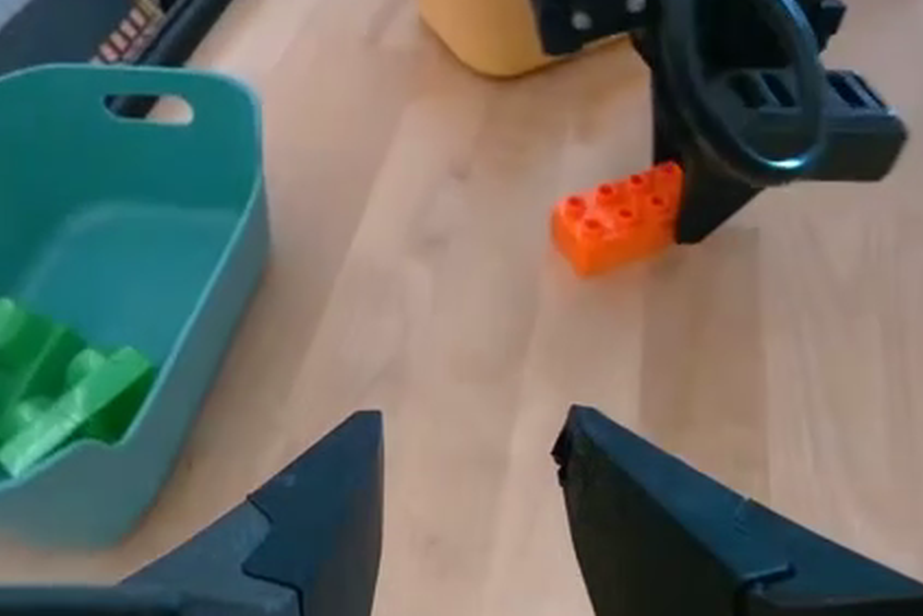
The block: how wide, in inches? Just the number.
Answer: 1.4
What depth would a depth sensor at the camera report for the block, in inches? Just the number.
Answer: 12.3
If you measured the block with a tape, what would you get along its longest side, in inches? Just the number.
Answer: 2.2
